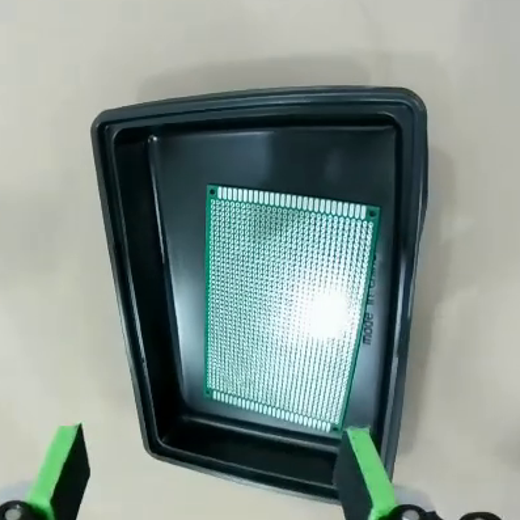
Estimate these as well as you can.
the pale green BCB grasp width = 8cm
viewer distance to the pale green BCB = 22cm
